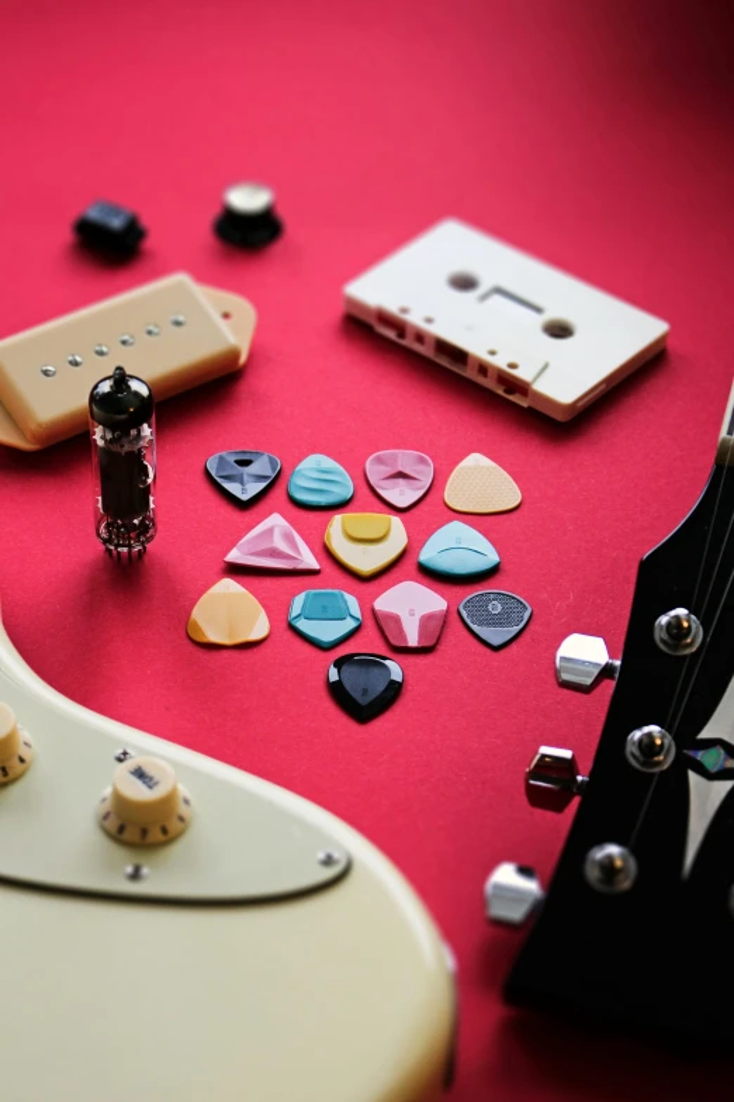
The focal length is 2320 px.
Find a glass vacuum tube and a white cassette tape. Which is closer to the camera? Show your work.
Glass vacuum tube: at (123, 462), depth ≈ 78.9 cm
White cassette tape: at (505, 320), depth ≈ 90.0 cm
Comparison: 78.9 < 90.0
Answer: glass vacuum tube
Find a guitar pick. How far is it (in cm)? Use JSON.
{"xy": [273, 548], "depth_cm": 80.6}
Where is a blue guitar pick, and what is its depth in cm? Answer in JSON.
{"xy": [459, 552], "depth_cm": 80.6}
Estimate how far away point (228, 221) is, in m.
0.968
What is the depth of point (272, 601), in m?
0.790
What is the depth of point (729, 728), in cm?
70.8
